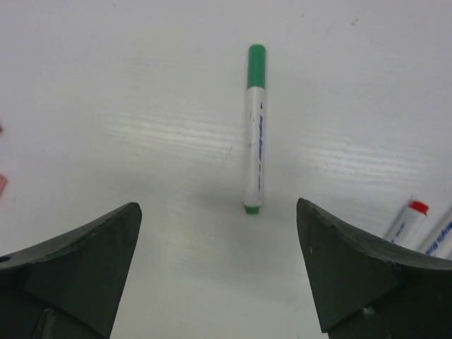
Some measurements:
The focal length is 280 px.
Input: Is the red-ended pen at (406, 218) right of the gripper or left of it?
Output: Right.
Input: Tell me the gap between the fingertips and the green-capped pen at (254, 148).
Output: 0.077 metres.
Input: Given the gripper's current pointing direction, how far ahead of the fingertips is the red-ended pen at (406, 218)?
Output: 0.021 metres.
